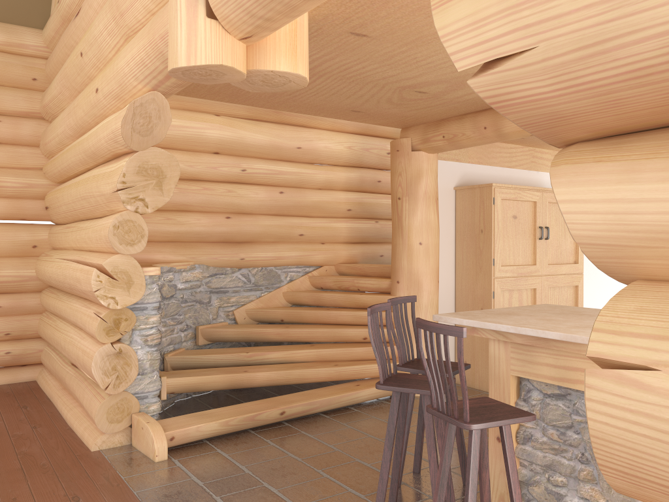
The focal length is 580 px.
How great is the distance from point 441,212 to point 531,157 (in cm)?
189

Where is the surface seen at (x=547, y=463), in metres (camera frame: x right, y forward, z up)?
(1.19, 3.23, -1.18)

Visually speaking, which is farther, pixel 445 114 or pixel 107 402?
pixel 445 114

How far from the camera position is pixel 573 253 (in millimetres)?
7581

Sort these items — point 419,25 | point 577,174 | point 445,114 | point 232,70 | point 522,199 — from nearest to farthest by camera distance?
1. point 577,174
2. point 232,70
3. point 419,25
4. point 445,114
5. point 522,199

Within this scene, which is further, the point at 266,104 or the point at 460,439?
the point at 266,104

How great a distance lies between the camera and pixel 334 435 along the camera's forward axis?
519cm

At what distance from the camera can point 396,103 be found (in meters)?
5.48

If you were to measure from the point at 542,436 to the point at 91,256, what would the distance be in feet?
13.1

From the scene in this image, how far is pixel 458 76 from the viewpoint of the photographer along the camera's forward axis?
181 inches

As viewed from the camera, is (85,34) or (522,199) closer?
(85,34)

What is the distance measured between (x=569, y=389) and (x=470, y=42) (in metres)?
2.38

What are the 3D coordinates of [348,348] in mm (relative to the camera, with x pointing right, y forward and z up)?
(155, 6386, -1069)

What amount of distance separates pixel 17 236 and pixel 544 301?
21.5ft

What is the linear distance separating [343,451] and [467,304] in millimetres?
2840

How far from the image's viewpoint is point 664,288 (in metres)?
1.17

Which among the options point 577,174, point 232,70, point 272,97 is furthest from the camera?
point 272,97

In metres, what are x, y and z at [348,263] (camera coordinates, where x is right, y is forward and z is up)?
(0.19, 7.74, -0.17)

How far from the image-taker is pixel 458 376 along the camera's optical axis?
7.08 metres

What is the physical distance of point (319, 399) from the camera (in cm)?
565

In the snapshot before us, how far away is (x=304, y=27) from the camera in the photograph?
323 cm

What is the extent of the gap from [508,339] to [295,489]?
6.09ft

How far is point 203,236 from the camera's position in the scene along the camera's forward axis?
21.5 ft
